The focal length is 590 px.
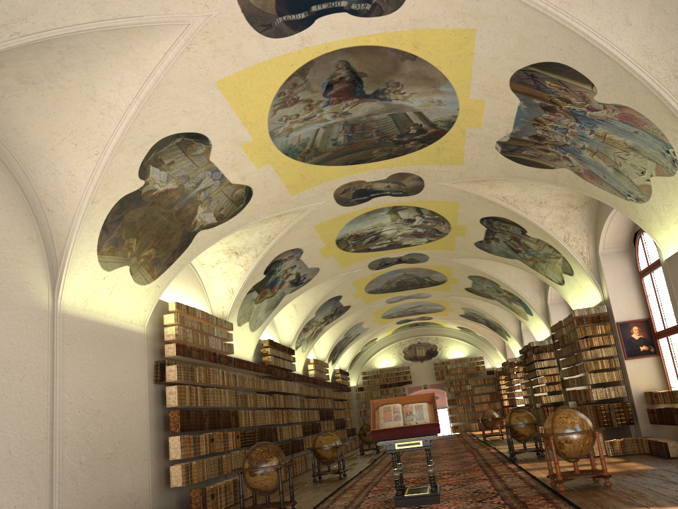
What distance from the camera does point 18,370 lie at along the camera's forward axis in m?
9.07

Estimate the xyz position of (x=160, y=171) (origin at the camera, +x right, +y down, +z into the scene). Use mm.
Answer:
(-3296, -1752, 10845)

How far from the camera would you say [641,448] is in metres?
14.6

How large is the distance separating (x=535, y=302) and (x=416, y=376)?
61.3 ft

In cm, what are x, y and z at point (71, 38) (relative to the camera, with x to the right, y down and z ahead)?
(-350, -297, 767)

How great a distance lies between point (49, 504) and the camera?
366 inches

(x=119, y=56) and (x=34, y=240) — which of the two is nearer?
(x=119, y=56)

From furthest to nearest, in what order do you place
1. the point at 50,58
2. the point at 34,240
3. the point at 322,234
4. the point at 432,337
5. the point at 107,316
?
the point at 432,337 > the point at 322,234 > the point at 107,316 > the point at 34,240 > the point at 50,58

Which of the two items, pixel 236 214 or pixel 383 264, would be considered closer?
pixel 236 214

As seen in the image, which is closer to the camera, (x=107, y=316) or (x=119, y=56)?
(x=119, y=56)

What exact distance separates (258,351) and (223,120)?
12.7 meters

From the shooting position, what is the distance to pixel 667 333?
14467mm

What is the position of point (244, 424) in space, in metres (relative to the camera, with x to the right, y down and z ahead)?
(-2.74, 4.59, 17.06)

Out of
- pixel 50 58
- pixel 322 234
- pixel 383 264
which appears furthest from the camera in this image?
pixel 383 264

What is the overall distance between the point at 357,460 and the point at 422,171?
1435 cm

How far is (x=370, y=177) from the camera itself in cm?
1486

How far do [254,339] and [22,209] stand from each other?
458 inches

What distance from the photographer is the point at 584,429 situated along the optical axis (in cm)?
1048

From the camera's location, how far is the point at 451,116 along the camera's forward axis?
1181 centimetres

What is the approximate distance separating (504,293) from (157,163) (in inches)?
719

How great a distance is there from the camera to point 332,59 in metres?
9.87

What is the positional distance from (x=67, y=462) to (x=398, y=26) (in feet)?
29.1

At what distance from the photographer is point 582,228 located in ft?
52.7
